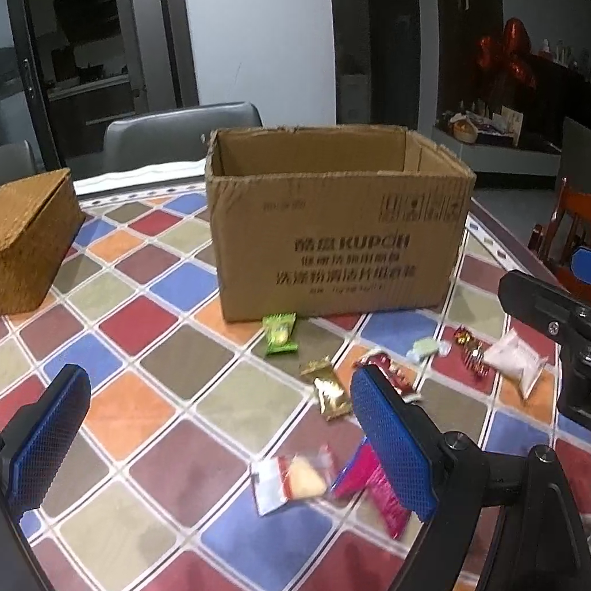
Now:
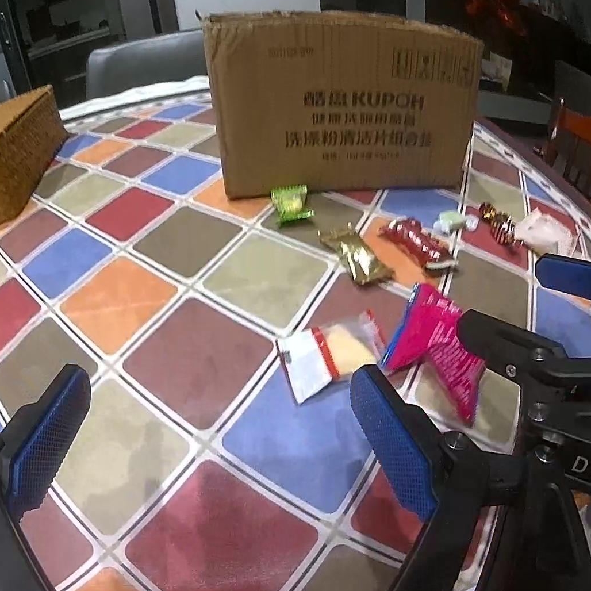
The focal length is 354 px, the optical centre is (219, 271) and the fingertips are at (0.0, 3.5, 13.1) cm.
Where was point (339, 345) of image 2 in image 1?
[298, 474]
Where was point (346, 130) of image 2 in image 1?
[333, 270]
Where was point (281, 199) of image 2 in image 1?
[271, 327]
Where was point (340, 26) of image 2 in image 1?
[331, 179]
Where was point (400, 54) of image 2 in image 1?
[389, 200]
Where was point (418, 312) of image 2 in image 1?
[366, 454]
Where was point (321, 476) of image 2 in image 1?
[272, 568]
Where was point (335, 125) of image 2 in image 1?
[323, 266]
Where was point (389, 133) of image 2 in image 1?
[374, 269]
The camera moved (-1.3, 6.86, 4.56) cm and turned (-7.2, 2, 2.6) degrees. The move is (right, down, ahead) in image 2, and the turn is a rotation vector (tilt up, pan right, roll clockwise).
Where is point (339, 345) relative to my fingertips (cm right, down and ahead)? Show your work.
In image 1: (298, 474)
Lens distortion: too large to triangulate
Estimated depth ≈ 18.0 cm
Right of the camera ≈ 6.4 cm
Down from the camera ≈ 4.0 cm
From the fingertips = (right, down, depth) − fingertips = (6.4, 4.0, 18.0) − (0.0, 3.5, 13.1) = (6.4, 0.5, 4.9) cm
Between the fingers? no
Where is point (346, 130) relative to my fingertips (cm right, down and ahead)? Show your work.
In image 1: (333, 270)
Lens distortion: too large to triangulate
Estimated depth ≈ 25.2 cm
Right of the camera ≈ 10.0 cm
Down from the camera ≈ -11.1 cm
From the fingertips = (right, down, depth) − fingertips = (10.0, -11.1, 25.2) − (0.0, 3.5, 13.1) = (10.0, -14.6, 12.1) cm
Between the fingers? no
